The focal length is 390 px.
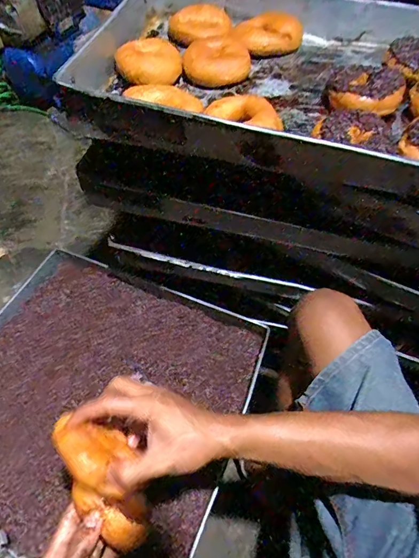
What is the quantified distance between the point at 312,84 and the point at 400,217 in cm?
24.0

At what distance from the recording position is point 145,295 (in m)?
0.759

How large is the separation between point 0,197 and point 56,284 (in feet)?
2.055

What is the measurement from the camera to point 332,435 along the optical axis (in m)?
0.400

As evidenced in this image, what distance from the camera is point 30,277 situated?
29.92 inches

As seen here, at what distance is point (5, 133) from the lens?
1.389 meters

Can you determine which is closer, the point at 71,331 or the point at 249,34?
the point at 249,34

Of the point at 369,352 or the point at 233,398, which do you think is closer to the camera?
the point at 369,352

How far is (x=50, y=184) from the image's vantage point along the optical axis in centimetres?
123.2

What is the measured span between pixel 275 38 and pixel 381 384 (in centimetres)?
50.5

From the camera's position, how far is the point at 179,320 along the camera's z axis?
74.5cm

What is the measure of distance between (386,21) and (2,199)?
1.106 metres

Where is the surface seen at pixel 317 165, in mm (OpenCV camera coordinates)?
(120, -127, 431)

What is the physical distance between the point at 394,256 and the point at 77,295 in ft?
1.849

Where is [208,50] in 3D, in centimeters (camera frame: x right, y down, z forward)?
(-0.2, -31.9, 54.1)

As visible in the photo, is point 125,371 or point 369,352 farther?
point 125,371

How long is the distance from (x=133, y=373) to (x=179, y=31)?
573 mm

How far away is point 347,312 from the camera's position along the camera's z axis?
53.1 cm

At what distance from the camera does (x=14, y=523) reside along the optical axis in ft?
1.772

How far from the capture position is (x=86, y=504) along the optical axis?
0.386 m

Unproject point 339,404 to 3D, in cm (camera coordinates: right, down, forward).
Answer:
(16.5, 16.0, 49.3)

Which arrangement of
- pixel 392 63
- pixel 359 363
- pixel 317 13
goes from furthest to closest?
pixel 317 13, pixel 392 63, pixel 359 363

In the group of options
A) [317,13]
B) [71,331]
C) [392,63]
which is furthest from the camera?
[71,331]
